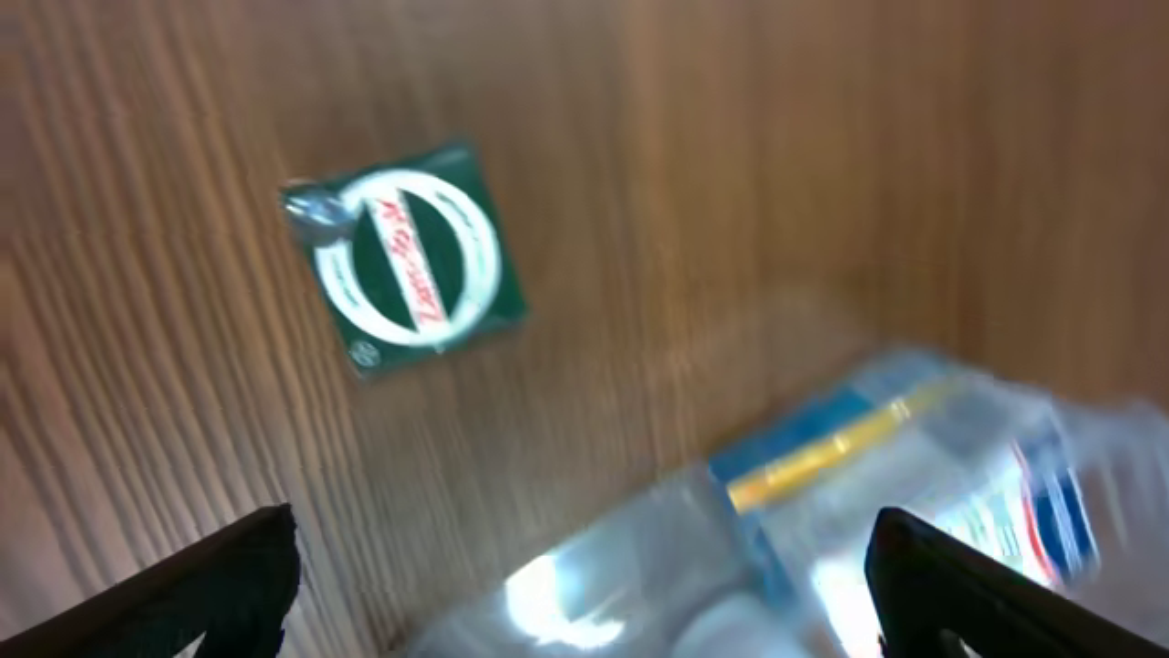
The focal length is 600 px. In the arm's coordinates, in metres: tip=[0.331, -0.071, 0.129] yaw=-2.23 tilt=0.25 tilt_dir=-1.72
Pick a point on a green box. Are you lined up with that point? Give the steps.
Green box: at (415, 275)
Spot straight below the gripper: (508, 320)
Gap right in the picture ≈ -0.028 m
Gap up in the picture ≈ 0.017 m
Picture right, in the arm's axes = (cos(yaw), sin(yaw)) = (cos(-2.23), sin(-2.23)) = (-0.612, -0.790)
Picture up, in the arm's axes = (-sin(yaw), cos(yaw)) = (0.790, -0.612)
Move = gap right × picture right + gap up × picture up = -0.028 × (-0.612, -0.790) + 0.017 × (0.790, -0.612) = (0.031, 0.012) m
Goal = tip + move = (0.331, -0.071) + (0.031, 0.012) = (0.362, -0.059) m
Distance to move = √(0.031² + 0.012²) = 0.033 m
Lined up (within 0.02 m)? 0.033 ≥ 0.02, so no
